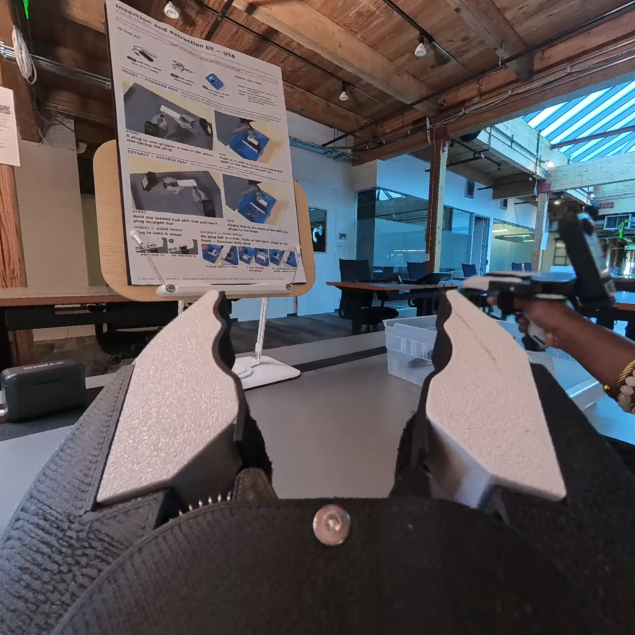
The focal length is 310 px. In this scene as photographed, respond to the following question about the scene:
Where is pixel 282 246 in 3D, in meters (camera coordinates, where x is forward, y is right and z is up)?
(0.576, -0.063, 0.133)

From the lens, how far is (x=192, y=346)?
3.72 inches

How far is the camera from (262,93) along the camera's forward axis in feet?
1.920

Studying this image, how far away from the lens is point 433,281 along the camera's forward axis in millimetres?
3021

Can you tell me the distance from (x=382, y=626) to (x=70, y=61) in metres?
5.901

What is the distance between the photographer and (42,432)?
0.374m

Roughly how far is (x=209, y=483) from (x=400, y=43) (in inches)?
186.22

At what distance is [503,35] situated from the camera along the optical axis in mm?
3000

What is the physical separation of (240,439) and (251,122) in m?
0.638

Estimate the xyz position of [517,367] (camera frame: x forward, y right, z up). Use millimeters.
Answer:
(82, 55, -14)

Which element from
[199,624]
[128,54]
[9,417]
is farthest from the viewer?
[128,54]

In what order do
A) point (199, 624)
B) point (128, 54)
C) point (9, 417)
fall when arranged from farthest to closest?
point (128, 54) → point (9, 417) → point (199, 624)

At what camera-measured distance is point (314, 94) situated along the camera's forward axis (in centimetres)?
457.7

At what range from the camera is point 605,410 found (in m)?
0.421

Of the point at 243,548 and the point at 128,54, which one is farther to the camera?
the point at 128,54

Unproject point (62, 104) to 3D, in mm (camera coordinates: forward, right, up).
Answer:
(4779, -3759, 3179)

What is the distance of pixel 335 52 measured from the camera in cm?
325.5

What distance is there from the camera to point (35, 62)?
10.375 feet

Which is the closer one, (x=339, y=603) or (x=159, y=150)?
(x=339, y=603)

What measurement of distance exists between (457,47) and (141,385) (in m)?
4.899

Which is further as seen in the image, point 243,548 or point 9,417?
point 9,417

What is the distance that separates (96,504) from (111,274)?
451mm
